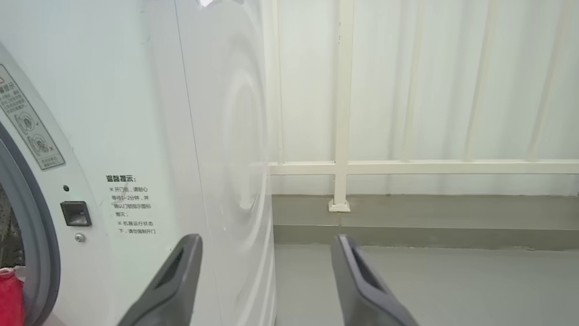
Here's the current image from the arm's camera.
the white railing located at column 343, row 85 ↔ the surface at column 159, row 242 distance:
0.84m
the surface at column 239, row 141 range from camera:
0.39m
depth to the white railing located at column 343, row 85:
0.97m
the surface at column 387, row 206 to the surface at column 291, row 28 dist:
0.66m
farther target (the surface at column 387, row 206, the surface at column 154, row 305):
the surface at column 387, row 206
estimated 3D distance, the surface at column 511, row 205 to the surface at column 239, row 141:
1.11m
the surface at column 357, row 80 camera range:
1.10m
